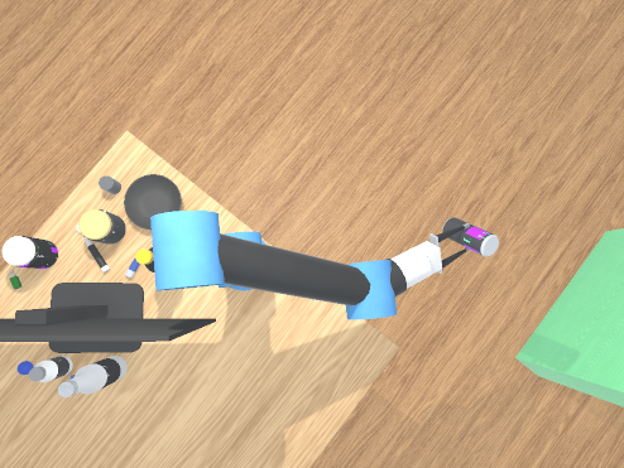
the camera and the bottle at x=51, y=368 more than 50 cm apart?
Yes
Tell me by how much point x=414, y=64 is farther from the camera than point x=105, y=223. I need it in cm. Number only.
107.8
please estimate depth for the bowl at x=150, y=198
I need it in cm. Number only.
114.2
Depth estimate for the can at x=473, y=237, please. I need it in cm. Number only.
99.5
